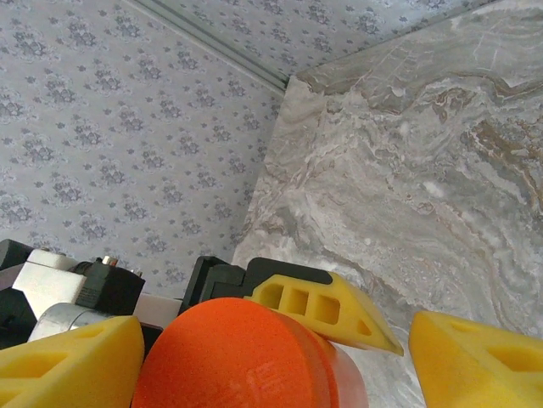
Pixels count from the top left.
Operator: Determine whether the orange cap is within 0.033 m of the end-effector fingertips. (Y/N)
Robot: Y
